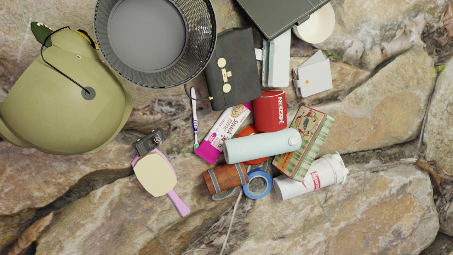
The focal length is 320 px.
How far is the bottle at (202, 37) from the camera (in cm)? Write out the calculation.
Opposite edges: (201, 17), (206, 51)
Physical size across the line of sight ≈ 8.5 cm
Size in the image = sqrt((206 - 201)^2 + (51 - 17)^2) = 34 px
Distance = focal length * physical size / size in the image = 320 * 8.5 / 34 = 80.0 cm
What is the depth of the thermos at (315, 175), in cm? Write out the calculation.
Opposite edges: (274, 188), (347, 168)
Physical size across the line of sight ≈ 22.9 cm
Size in the image = sqrt((347 - 274)^2 + (188 - 168)^2) = 76 px
Distance = focal length * physical size / size in the image = 320 * 22.9 / 76 = 96.4 cm
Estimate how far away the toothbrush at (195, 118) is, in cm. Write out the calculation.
Opposite edges: (192, 87), (196, 147)
Physical size across the line of sight ≈ 16.3 cm
Size in the image = sqrt((196 - 192)^2 + (147 - 87)^2) = 60 px
Distance = focal length * physical size / size in the image = 320 * 16.3 / 60 = 86.9 cm
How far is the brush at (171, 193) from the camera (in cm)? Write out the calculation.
Opposite edges: (134, 157), (190, 212)
Physical size across the line of sight ≈ 21.1 cm
Size in the image = sqrt((190 - 134)^2 + (212 - 157)^2) = 78 px
Distance = focal length * physical size / size in the image = 320 * 21.1 / 78 = 86.6 cm
